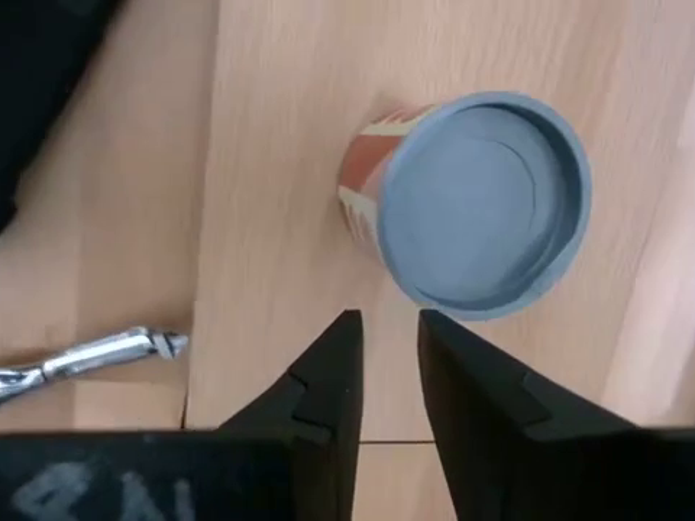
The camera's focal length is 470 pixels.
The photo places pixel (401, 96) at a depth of 7.0 inches.
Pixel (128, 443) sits 1.3 inches from the camera.
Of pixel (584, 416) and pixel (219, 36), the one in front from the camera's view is pixel (584, 416).
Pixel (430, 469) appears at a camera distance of 9.6 inches.
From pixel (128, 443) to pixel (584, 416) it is 2.2 inches.
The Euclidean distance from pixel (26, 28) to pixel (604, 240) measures 9.8 inches.
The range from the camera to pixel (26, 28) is 6.7 inches.
